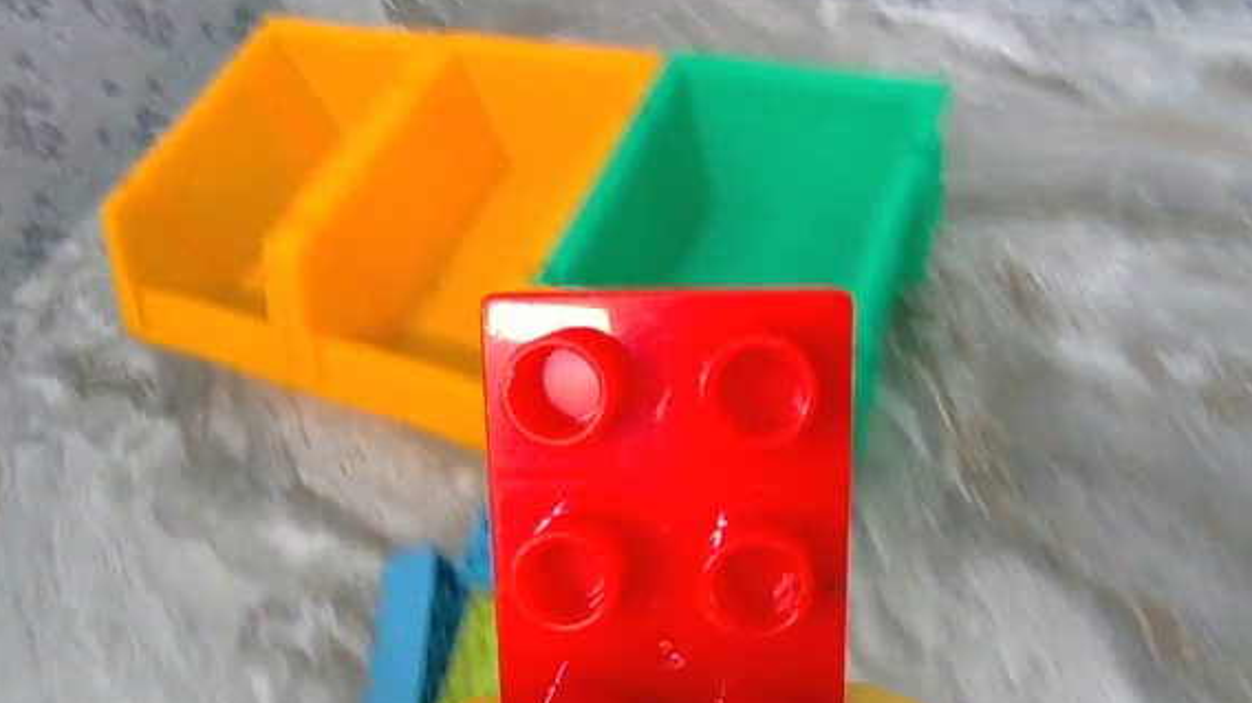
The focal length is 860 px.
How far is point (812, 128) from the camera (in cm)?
35.4
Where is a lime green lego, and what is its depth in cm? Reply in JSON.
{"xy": [472, 677], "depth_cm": 30.8}
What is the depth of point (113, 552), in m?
0.401
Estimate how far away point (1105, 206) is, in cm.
37.1
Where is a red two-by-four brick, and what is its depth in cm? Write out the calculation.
Location: (668, 430)
Opposite edges: (499, 617), (845, 617)
Size in pixels = 845 - 499 = 346 px
Actual size ≈ 2.8 cm
Distance from the camera = focal length × actual size / size in pixels = 860 × 2.8 / 346 = 7.0 cm
